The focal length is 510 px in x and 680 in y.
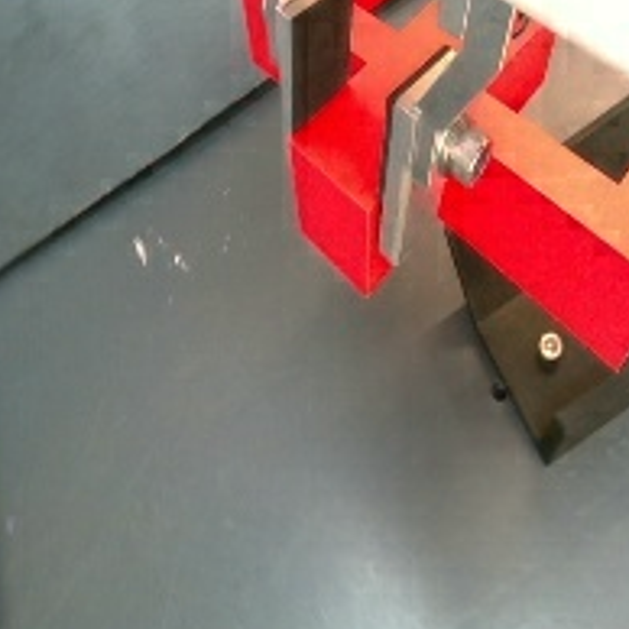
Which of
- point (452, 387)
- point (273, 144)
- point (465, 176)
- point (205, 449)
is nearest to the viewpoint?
point (465, 176)

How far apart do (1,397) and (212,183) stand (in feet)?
0.529

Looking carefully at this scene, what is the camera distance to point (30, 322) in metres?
0.324

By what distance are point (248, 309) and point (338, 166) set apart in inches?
5.99

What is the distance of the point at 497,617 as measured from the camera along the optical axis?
0.709 feet

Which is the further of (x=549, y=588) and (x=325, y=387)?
(x=325, y=387)

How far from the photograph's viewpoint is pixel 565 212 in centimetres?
13.6

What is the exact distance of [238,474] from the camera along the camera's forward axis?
0.860ft

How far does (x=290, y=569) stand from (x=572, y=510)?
0.421 ft

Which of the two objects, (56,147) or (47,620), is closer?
(47,620)

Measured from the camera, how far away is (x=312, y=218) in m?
0.165

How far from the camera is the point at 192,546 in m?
0.257

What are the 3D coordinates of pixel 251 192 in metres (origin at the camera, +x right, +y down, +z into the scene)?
(-0.039, -0.057, 0.314)

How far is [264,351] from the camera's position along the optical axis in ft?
0.917

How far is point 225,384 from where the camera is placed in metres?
0.279

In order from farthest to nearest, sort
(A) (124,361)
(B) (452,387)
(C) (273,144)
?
(C) (273,144) → (A) (124,361) → (B) (452,387)

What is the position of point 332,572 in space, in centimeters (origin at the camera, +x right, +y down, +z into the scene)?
(0.8, 8.9, 23.7)

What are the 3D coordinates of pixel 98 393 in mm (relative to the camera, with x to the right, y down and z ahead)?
(-125, 34, 296)

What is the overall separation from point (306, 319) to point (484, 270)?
0.314ft

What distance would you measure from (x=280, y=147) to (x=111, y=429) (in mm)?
160

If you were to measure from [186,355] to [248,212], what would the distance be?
0.244 feet

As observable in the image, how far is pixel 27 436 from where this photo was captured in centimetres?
29.9

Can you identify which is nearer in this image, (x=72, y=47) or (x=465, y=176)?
(x=465, y=176)
